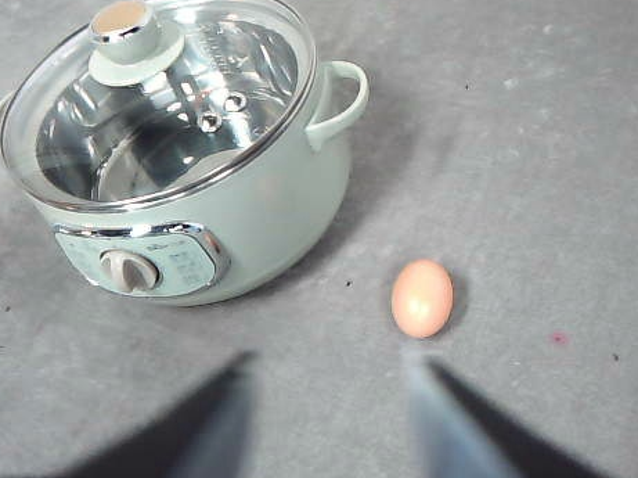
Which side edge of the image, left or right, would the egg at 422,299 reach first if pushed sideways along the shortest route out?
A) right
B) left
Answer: A
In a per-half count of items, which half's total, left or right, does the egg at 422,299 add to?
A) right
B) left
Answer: A
